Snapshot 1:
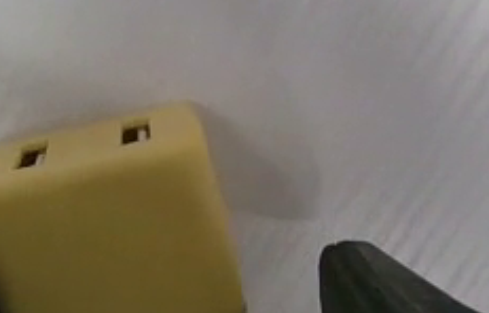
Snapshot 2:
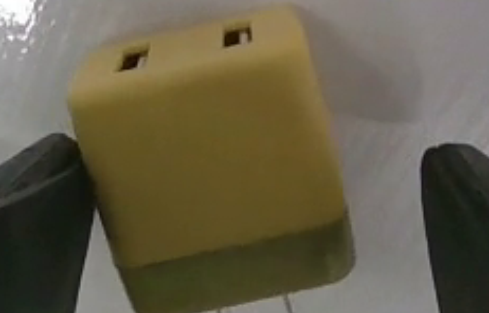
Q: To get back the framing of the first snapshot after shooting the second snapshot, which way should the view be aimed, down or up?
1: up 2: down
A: 1
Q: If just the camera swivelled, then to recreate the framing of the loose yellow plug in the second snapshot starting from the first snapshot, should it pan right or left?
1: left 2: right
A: 1
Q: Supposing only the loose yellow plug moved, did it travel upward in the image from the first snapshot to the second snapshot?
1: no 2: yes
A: 2
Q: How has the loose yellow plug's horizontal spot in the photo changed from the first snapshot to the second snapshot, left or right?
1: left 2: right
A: 2
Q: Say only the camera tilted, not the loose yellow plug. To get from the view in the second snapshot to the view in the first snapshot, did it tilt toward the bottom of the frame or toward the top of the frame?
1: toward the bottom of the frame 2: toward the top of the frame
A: 2
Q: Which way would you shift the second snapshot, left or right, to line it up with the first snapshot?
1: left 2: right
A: 1
